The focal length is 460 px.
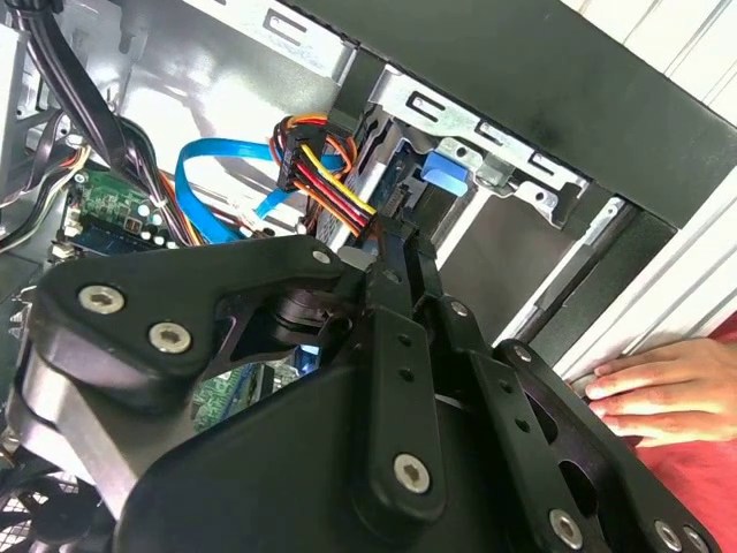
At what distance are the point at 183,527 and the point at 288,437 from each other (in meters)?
0.019

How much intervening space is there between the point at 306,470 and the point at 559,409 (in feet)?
0.216

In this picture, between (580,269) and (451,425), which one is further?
(580,269)

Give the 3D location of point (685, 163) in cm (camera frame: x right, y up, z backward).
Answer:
(10.8, 3.8, -15.2)

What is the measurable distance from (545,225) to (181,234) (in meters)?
0.202

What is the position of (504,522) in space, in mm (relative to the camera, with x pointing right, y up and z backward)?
(21, -38, -69)

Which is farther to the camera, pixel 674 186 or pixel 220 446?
pixel 674 186

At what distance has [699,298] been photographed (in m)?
0.409

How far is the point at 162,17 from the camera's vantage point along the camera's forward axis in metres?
0.269

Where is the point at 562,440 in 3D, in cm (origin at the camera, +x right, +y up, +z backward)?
(4.3, -3.7, -10.0)

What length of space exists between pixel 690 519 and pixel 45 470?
0.420m

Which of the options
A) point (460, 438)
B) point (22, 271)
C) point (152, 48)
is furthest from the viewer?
point (22, 271)

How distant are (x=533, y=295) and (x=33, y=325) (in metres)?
0.166

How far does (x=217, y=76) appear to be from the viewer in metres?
0.289

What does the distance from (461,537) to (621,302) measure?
0.402m

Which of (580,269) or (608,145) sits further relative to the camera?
(580,269)

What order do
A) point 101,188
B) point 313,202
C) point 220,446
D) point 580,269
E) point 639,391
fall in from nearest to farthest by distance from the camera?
point 220,446
point 580,269
point 313,202
point 101,188
point 639,391

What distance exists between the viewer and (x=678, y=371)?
0.396 m

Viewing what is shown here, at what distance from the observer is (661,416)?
0.390m

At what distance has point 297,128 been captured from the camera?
0.167m

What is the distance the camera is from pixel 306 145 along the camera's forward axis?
16.6 centimetres

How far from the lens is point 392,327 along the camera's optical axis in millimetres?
93

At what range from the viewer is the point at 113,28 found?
0.721 feet
